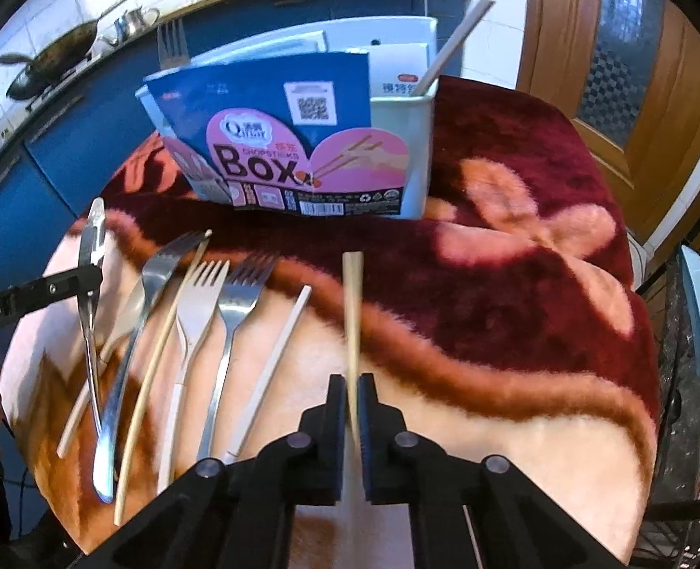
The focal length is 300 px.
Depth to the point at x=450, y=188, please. It's about 202 mm away.
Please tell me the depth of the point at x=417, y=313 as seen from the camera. Approximately 139 mm.
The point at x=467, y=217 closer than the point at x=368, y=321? No.
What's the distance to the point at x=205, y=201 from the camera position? Somewhere near 207 mm.
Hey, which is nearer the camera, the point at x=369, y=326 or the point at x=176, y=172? The point at x=369, y=326 is closest.
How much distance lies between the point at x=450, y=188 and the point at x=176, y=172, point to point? Around 266 mm, point to point.
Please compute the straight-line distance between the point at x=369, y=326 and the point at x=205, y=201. About 165 mm apart.
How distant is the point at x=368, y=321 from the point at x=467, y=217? About 114 mm, straight-line.
